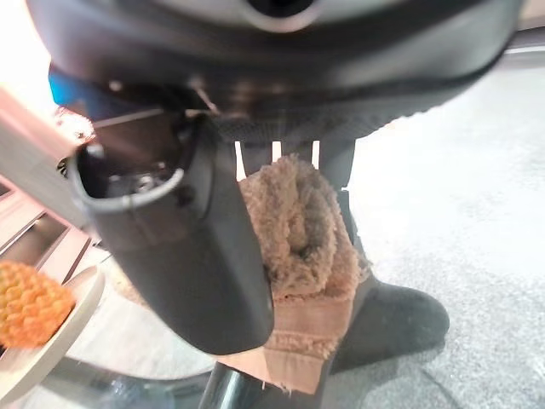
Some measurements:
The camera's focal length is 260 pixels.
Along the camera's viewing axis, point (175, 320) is 0.07 meters out.
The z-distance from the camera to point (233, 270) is 0.07 meters.
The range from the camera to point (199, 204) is 0.06 meters.
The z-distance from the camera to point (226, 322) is 0.08 meters.
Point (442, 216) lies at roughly 0.52 meters from the camera.
